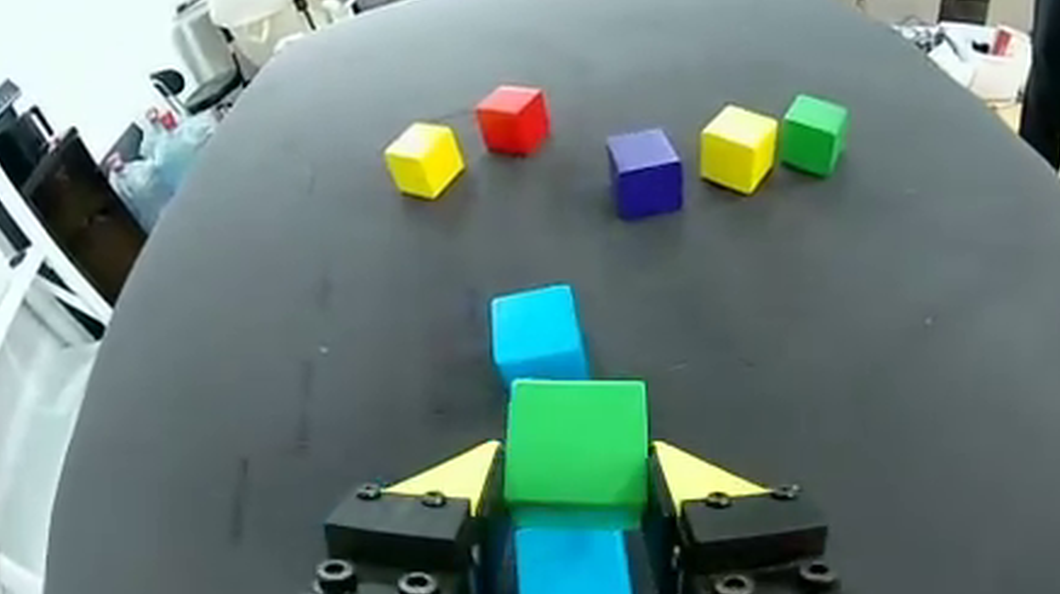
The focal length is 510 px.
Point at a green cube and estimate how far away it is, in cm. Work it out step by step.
Location: (578, 440)
Endpoints: (506, 441), (649, 449)
Apparent size = √((649 - 506)² + (449 - 441)²) = 143 px
True size ≈ 3.1 cm
Depth = focal length × true size / apparent size = 510 × 3.1 / 143 = 11.1 cm
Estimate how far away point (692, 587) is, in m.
0.063
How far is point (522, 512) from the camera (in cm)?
10.4
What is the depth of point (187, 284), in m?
0.275
